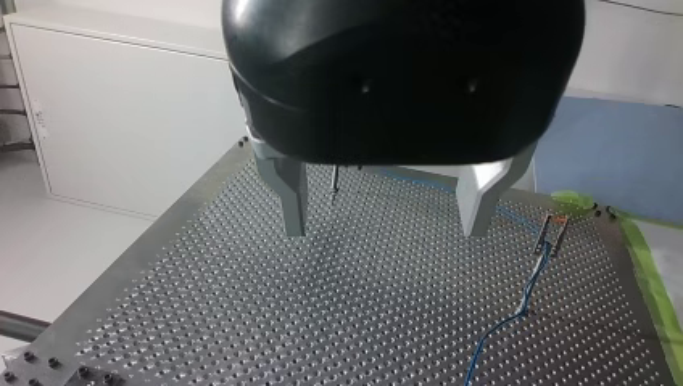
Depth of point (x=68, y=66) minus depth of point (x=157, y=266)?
94.0 centimeters

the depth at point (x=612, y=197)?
111.4 centimeters

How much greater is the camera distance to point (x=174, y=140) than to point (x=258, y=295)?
102.8 centimeters

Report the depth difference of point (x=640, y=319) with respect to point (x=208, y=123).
-90.7 centimeters

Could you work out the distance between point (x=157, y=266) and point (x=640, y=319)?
72.3 centimeters

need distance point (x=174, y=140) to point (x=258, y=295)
118.9 centimeters

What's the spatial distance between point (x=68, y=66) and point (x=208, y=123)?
51.2 centimeters

